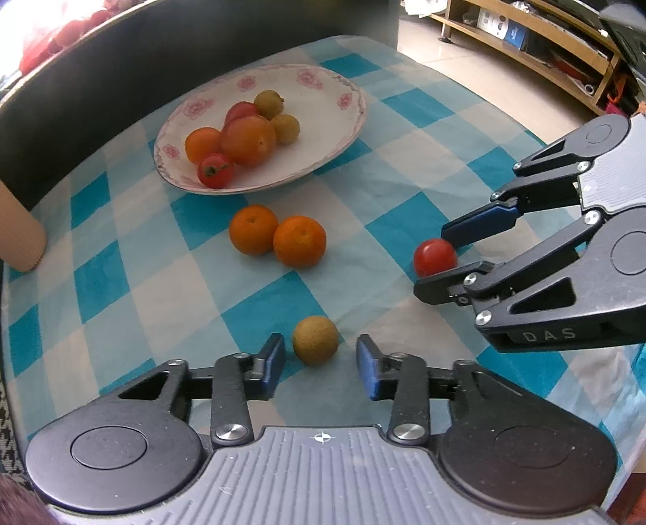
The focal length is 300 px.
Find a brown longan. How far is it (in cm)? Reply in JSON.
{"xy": [315, 341], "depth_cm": 14.6}
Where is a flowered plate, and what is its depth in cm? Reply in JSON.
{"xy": [339, 121], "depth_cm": 23.5}
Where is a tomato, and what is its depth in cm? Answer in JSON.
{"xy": [434, 257], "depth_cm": 16.9}
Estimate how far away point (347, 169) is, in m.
0.230
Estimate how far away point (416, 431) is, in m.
0.061
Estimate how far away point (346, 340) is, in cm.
17.3
